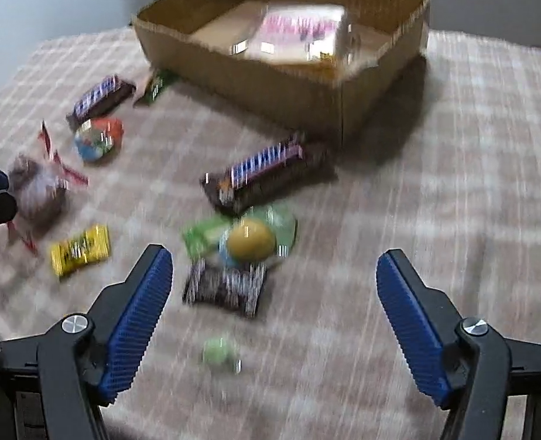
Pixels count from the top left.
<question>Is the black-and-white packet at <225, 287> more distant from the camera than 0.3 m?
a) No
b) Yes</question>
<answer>a)</answer>
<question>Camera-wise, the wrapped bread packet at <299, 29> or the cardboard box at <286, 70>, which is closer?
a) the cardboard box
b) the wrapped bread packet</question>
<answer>a)</answer>
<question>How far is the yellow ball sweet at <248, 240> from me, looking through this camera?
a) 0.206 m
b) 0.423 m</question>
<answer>a)</answer>
